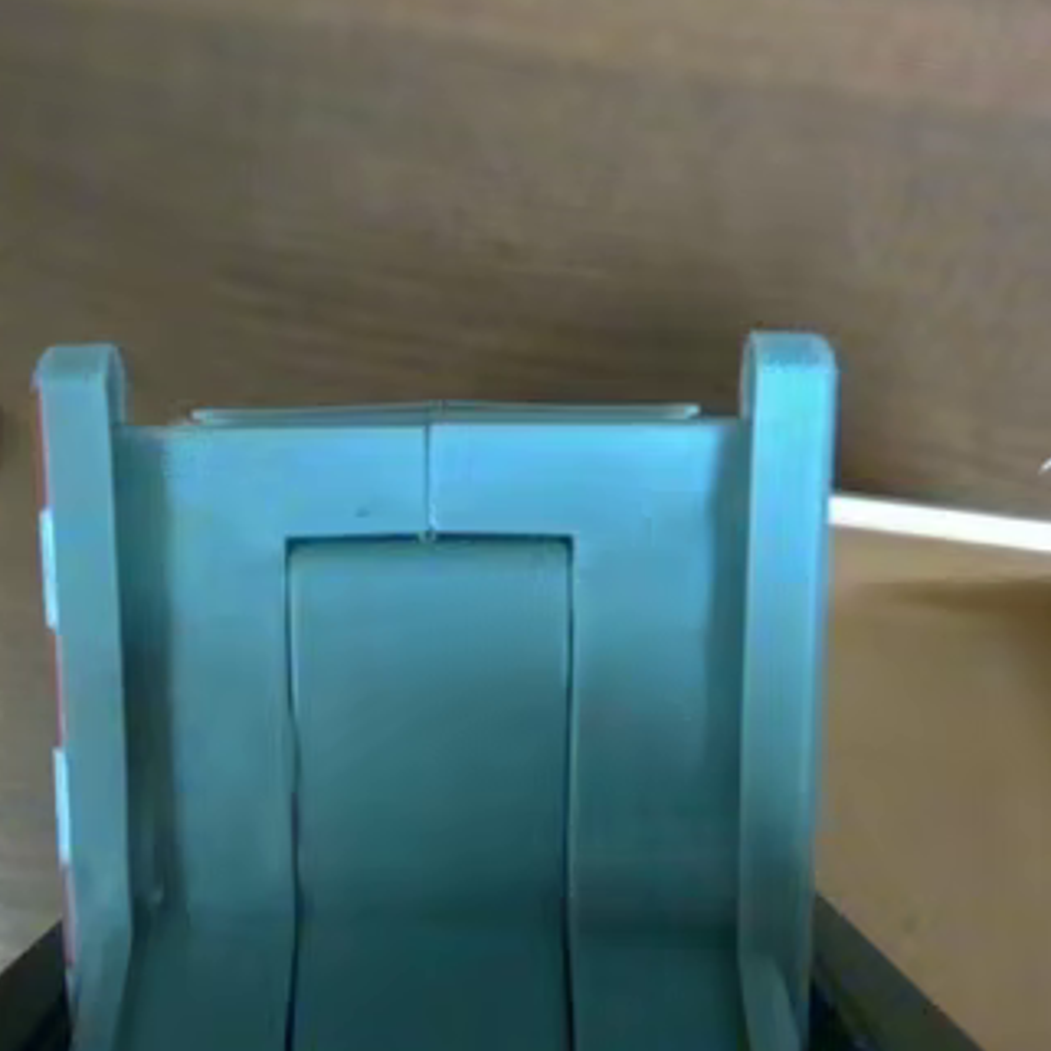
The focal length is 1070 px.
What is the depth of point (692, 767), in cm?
7.2
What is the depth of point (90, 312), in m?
0.31
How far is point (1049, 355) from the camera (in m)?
0.28
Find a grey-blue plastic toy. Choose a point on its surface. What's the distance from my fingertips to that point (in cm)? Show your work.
Where the fingertips would meet: at (410, 929), depth ≈ 9.5 cm
Grey-blue plastic toy: at (440, 620), depth ≈ 7.2 cm
Ahead = object depth - fingertip depth = 7.2 - 9.5 = -2.3 cm
Right of the fingertips ≈ 0.2 cm
Down from the fingertips ≈ -2.9 cm
Total distance = √(ahead² + right² + down²) = √((-2.3)² + 0.2² + (-2.9)²) = 3.7 cm
